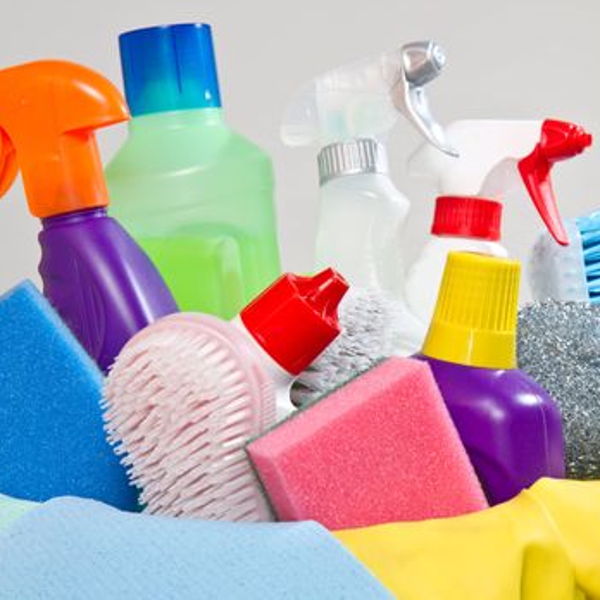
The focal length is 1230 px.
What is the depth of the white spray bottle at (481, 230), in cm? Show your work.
Endpoints: (426, 143), (426, 325)
Actual size ≈ 9.3 cm
Size in the image = 325 - 143 = 182 px
Distance from the camera = focal length · actual size / size in the image = 1230 · 9.3 / 182 = 62.9 cm
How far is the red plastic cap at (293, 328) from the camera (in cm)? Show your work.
Endpoints: (261, 349), (343, 277)
Actual size ≈ 4.2 cm
Size in the image = √((343 - 261)² + (349 - 277)²) = 109 px
Distance from the camera = focal length · actual size / size in the image = 1230 · 4.2 / 109 = 47.4 cm
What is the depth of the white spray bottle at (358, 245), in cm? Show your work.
Endpoints: (431, 42), (299, 406)
Actual size ≈ 20.5 cm
Size in the image = √((431 - 299)² + (406 - 42)²) = 387 px
Distance from the camera = focal length · actual size / size in the image = 1230 · 20.5 / 387 = 65.2 cm
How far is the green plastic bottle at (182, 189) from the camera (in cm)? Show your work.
Endpoints: (177, 24), (201, 311)
Actual size ≈ 14.3 cm
Size in the image = √((201 - 177)² + (311 - 24)²) = 288 px
Distance from the camera = focal length · actual size / size in the image = 1230 · 14.3 / 288 = 61.1 cm
